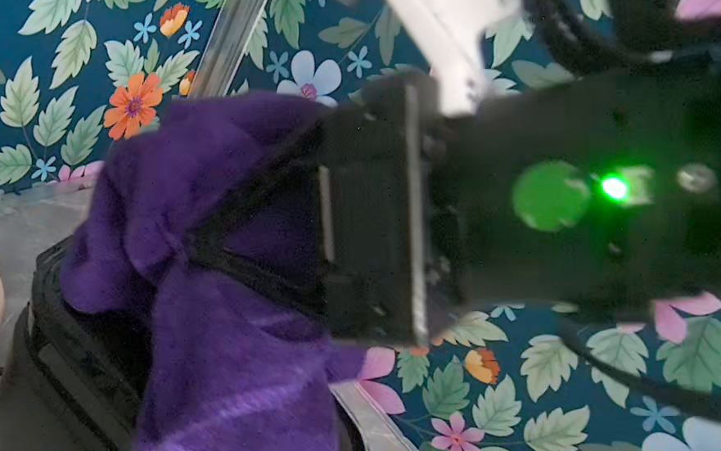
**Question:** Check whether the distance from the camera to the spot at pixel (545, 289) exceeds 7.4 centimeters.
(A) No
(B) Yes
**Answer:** B

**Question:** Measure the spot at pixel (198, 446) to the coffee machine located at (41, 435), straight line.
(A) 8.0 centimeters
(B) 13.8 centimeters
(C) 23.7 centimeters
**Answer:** B

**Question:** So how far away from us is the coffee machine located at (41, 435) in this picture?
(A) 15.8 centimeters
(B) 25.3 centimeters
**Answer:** B

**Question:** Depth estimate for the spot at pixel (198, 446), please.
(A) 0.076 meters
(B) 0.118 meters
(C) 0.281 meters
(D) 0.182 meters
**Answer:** D

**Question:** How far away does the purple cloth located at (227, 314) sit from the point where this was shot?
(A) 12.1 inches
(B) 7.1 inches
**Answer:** B

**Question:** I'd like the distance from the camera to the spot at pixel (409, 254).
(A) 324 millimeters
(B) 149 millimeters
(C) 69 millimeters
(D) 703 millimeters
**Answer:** B

